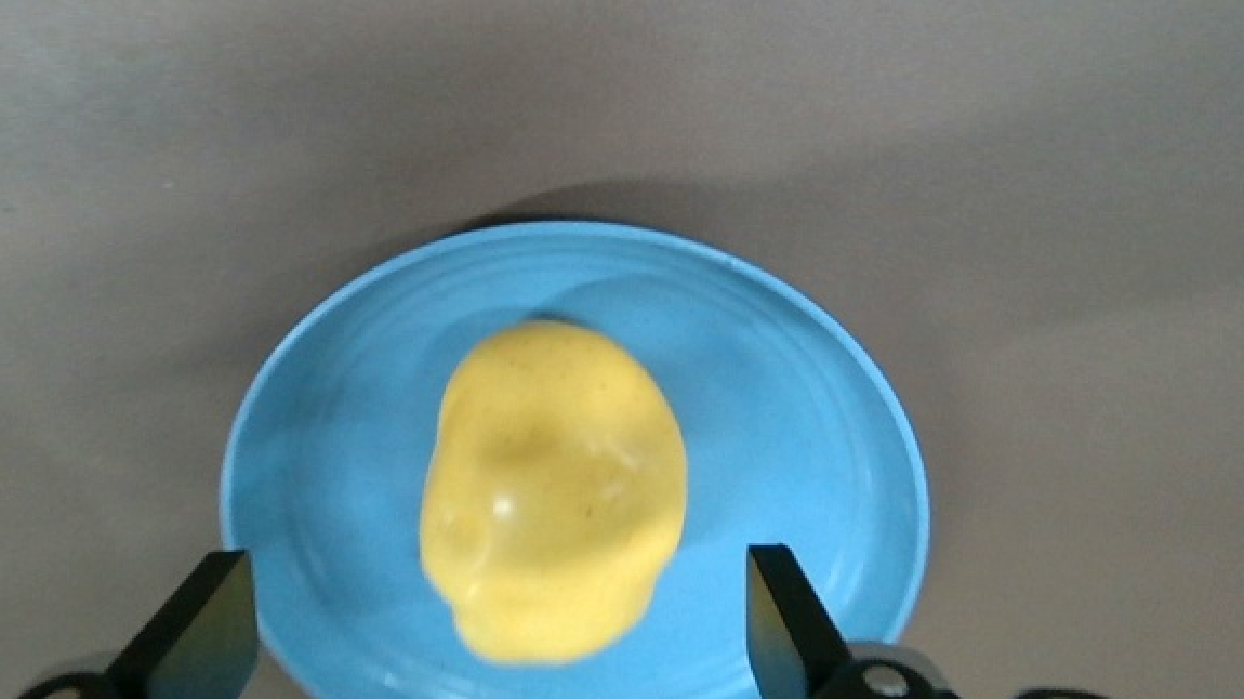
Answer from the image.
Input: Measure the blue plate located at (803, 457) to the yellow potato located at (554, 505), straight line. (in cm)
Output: 8.6
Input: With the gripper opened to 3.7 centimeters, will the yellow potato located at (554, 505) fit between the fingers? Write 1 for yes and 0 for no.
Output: 0
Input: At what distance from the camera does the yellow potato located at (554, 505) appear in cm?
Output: 19.5
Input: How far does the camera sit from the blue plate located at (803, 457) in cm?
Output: 24.2
